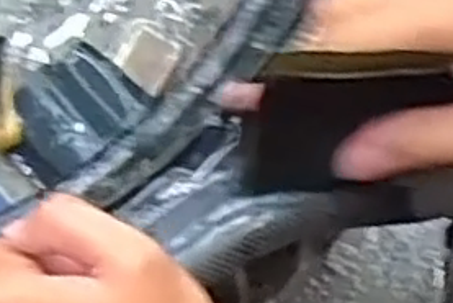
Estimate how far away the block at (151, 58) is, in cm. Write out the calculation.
Edge pixels: (123, 33), (172, 73)
Actual span ≈ 4.4 cm
Span in the image = √((172 − 123)² + (73 − 33)²) = 63 px
Focal length ≈ 960 px
Depth = focal length × actual span ÷ span in the image = 960 × 4.4 ÷ 63 = 67.0 cm
